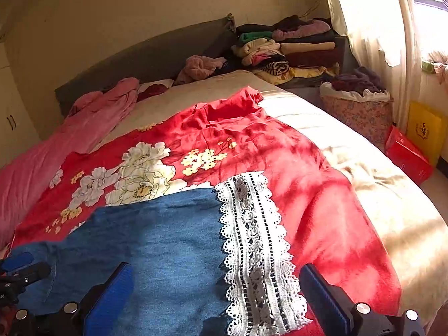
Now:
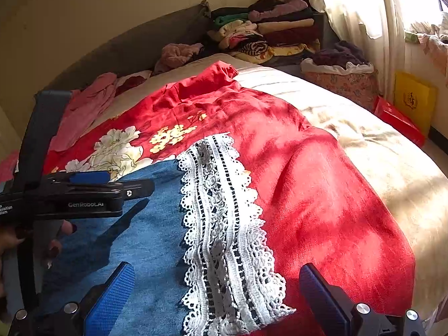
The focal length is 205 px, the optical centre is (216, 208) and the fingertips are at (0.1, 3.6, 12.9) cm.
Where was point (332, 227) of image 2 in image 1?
[341, 261]
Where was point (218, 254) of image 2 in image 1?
[257, 278]
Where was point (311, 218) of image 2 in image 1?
[325, 253]
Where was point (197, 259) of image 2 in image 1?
[237, 281]
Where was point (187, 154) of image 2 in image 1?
[225, 186]
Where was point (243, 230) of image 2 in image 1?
[277, 262]
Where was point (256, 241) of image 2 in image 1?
[288, 271]
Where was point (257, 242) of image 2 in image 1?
[289, 272]
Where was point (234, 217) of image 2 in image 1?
[269, 249]
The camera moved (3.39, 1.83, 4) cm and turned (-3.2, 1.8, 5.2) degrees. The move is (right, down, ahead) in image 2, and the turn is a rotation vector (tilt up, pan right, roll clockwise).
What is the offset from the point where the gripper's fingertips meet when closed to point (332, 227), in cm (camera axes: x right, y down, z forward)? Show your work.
In image 1: (341, 261)
Lens distortion: too large to triangulate
Estimated depth ≈ 14.8 cm
Right of the camera ≈ 9.5 cm
Down from the camera ≈ 1.6 cm
Offset = (right, down, depth) - fingertips = (9.5, 1.6, 14.8) - (0.1, 3.6, 12.9) = (9.4, -2.0, 1.9) cm
Between the fingers? no
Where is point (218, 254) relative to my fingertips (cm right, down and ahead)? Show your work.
In image 1: (257, 278)
Lens distortion: too large to triangulate
Estimated depth ≈ 13.4 cm
Right of the camera = (x - centre x) · depth / focal length = (218 - 216) · 13.4 / 205 = 0.1 cm
Down from the camera = (y - centre y) · depth / focal length = (254 - 208) · 13.4 / 205 = 3.0 cm
Offset = (right, down, depth) - fingertips = (0.1, 3.0, 13.4) - (0.1, 3.6, 12.9) = (0.0, -0.6, 0.5) cm
Between the fingers? maybe
